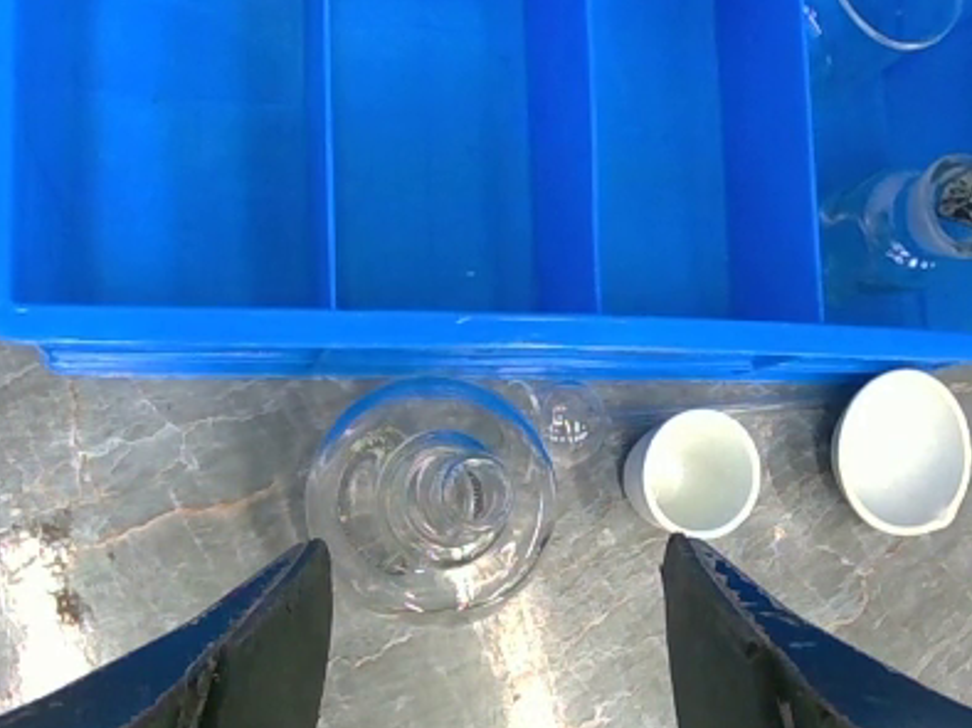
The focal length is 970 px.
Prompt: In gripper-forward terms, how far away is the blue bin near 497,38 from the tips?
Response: 26.8 centimeters

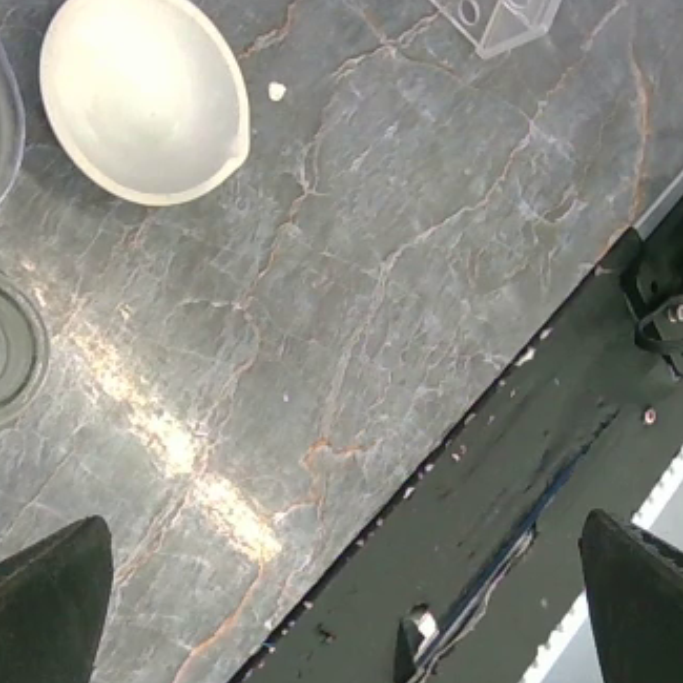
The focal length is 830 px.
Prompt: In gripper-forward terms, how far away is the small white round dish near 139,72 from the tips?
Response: 16.6 centimeters

